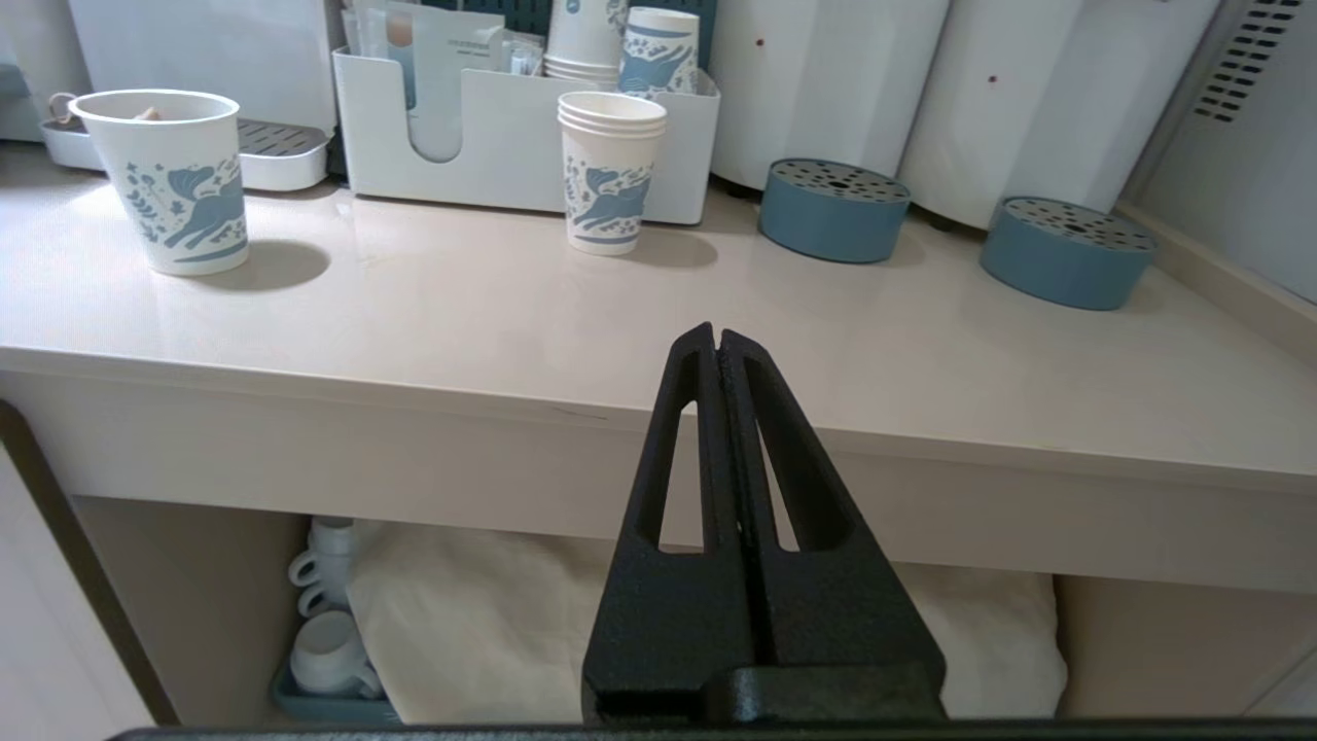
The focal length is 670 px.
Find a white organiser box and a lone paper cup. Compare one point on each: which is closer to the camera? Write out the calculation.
White organiser box: at (494, 144), depth ≈ 50.6 cm
Lone paper cup: at (171, 181), depth ≈ 35.9 cm
Depths: 35.9 < 50.6
Closer to the camera: lone paper cup
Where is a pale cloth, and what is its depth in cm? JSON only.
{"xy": [494, 618], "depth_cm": 62.0}
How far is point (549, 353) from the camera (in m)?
0.372
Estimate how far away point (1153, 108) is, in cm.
56.5
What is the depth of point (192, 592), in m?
0.516
